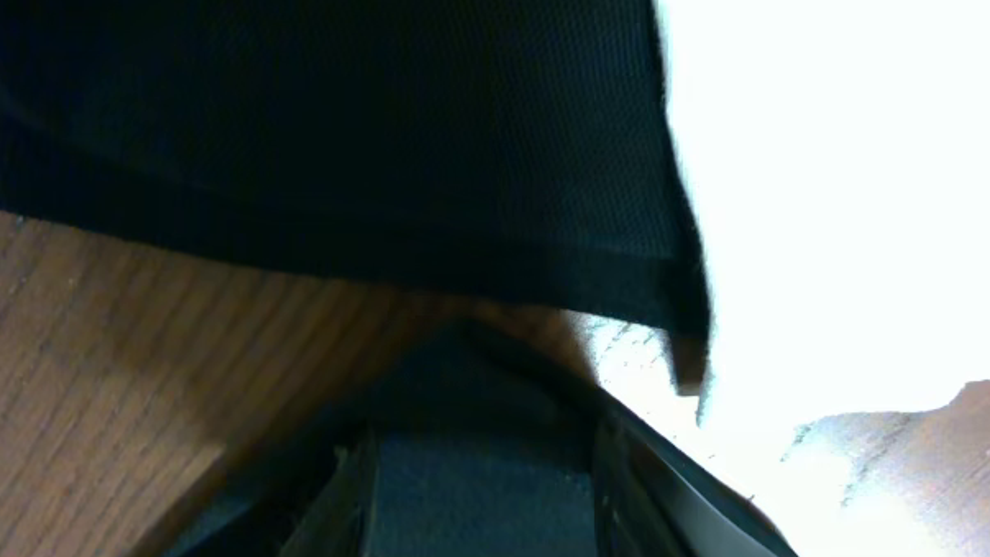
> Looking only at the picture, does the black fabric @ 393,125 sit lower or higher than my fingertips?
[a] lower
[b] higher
b
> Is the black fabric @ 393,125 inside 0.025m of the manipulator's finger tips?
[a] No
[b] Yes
a
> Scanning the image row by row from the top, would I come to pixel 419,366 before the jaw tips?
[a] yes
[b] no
a
